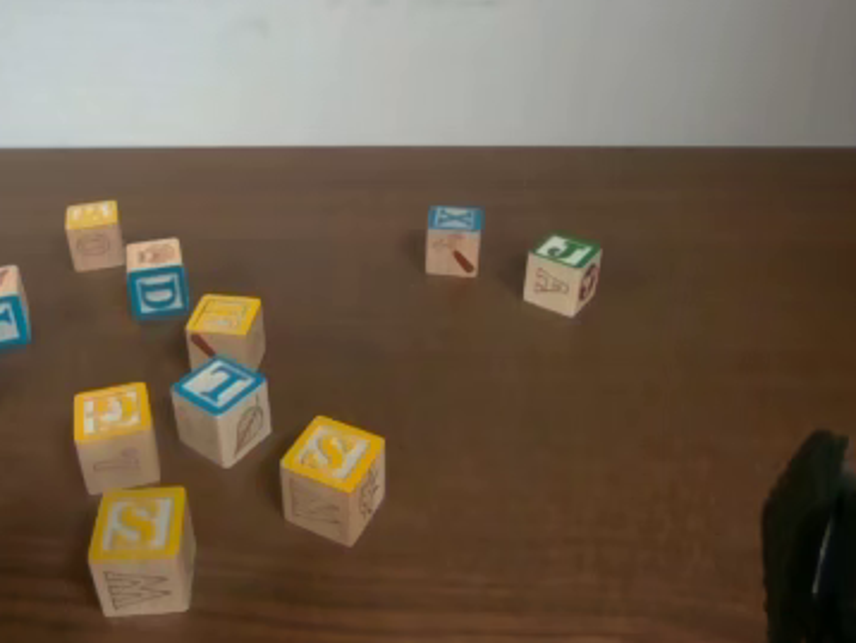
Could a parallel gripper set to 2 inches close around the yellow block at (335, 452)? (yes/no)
yes
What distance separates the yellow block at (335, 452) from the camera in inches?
11.6 inches
